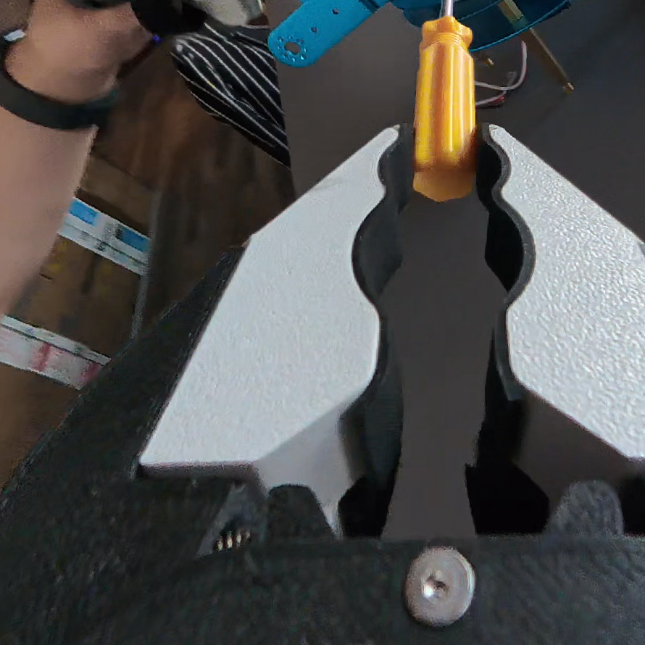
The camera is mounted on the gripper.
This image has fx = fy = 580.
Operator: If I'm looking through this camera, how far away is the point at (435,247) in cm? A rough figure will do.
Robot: ~26 centimetres.
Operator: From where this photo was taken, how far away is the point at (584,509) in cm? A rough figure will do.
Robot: ~6 centimetres.
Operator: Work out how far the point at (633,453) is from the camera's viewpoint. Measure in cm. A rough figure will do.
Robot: ~6 centimetres.
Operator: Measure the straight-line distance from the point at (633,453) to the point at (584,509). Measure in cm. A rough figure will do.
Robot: ~1 centimetre.
